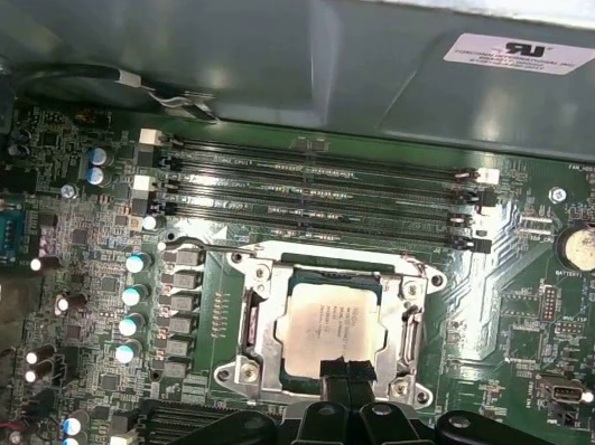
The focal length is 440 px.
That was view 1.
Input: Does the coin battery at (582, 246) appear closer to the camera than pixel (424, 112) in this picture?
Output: nope
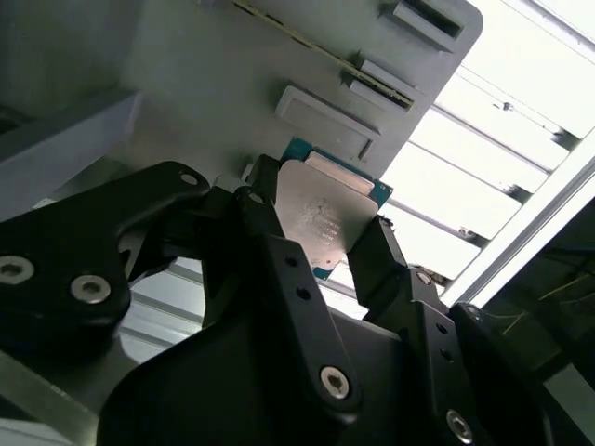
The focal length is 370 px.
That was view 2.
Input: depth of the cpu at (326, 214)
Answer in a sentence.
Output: The cpu at (326, 214) is at a depth of 14.4 cm.
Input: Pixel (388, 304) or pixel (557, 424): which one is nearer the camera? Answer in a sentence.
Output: Of pixel (557, 424) and pixel (388, 304), the one nearer the lens is pixel (557, 424).
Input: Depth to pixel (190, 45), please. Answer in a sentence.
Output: The z-distance from the camera to pixel (190, 45) is 18.7 cm.
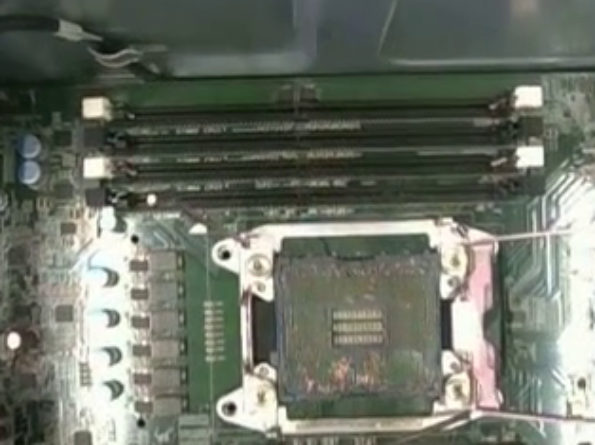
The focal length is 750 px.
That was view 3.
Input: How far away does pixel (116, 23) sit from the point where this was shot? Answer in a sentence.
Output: Seen from the camera, pixel (116, 23) lies at a depth of 23.7 cm.
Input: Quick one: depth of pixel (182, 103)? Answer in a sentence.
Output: The distance between the camera and pixel (182, 103) comes out to 27.9 cm.
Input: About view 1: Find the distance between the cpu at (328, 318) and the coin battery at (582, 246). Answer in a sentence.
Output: The 3D distance between the cpu at (328, 318) and the coin battery at (582, 246) comes to 12.3 cm.
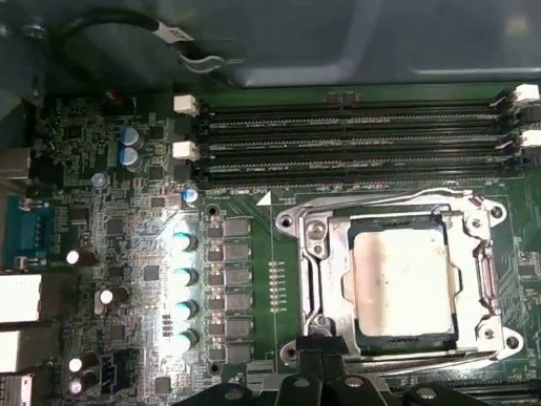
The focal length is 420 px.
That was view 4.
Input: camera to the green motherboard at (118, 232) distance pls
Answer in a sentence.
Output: The camera is separated from the green motherboard at (118, 232) by 18.7 cm.
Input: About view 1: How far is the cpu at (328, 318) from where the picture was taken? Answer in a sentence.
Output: The camera sees the cpu at (328, 318) at a depth of 20.3 cm.
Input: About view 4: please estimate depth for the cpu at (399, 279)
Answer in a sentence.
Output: The photo places the cpu at (399, 279) at a depth of 17.2 cm.
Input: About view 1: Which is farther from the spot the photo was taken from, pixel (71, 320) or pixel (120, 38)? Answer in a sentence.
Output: Comparing how far pixel (71, 320) and pixel (120, 38) are from the camera, the farther is pixel (71, 320).
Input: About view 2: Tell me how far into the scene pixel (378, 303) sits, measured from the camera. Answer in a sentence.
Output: The distance from the camera to pixel (378, 303) is 12.3 cm.
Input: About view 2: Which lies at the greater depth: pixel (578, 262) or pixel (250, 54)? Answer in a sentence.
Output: From the camera's viewpoint, the farther of pixel (578, 262) and pixel (250, 54) is pixel (578, 262).
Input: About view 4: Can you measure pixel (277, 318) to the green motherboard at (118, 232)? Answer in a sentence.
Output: Between pixel (277, 318) and the green motherboard at (118, 232), the distance is 8.0 cm.
